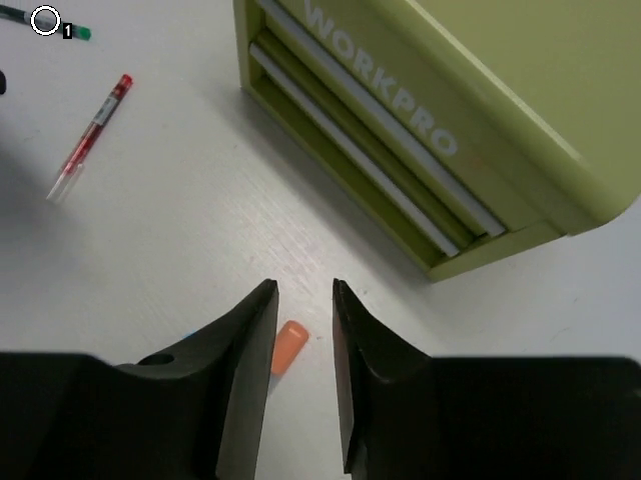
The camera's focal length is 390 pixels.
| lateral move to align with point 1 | 27 cm left |
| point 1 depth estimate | 38 cm |
